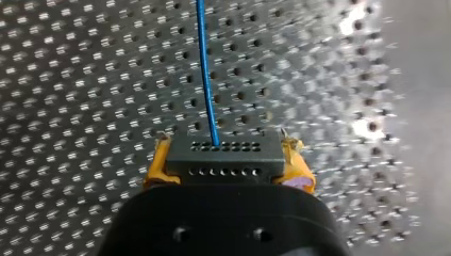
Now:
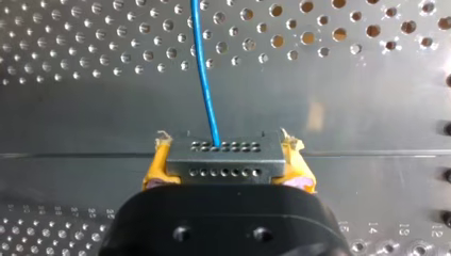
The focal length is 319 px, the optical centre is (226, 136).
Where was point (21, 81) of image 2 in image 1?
out of view
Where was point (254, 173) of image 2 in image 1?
moved
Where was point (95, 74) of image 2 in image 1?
out of view
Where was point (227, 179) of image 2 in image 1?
moved
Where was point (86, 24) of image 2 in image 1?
out of view
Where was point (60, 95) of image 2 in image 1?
out of view
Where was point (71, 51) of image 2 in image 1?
out of view
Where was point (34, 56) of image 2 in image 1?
out of view
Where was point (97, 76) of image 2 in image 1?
out of view
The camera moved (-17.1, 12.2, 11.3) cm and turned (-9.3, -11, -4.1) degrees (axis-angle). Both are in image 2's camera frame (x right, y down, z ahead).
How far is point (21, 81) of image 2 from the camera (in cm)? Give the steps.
Same point in image 1: out of view, so can't triangulate
Estimated depth ~ 32.1 cm
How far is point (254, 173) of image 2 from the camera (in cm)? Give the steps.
Same point in image 1: it moved, so can't triangulate
Estimated depth ~ 11.6 cm
